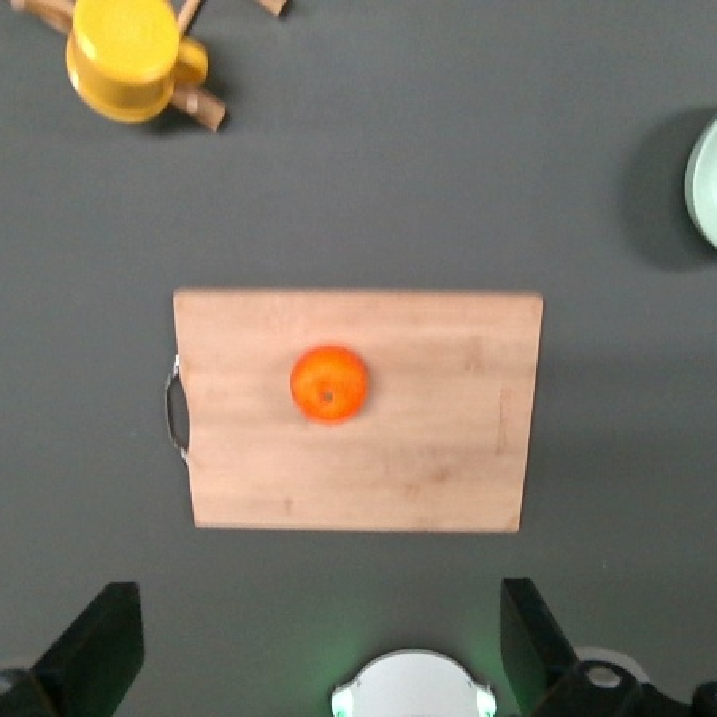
Query: With the wooden board located at (429, 459) in the right hand and the small round orange fruit located at (330, 373) in the left, each pinched across its width, which hand has the larger gap between its fingers, left arm or right arm?
Result: Right arm
Query: Suppose the right arm holds the wooden board located at (429, 459) and the left arm holds the small round orange fruit located at (330, 373), each across its width. Which arm has its fingers closer together, right arm or left arm?
Result: Left arm
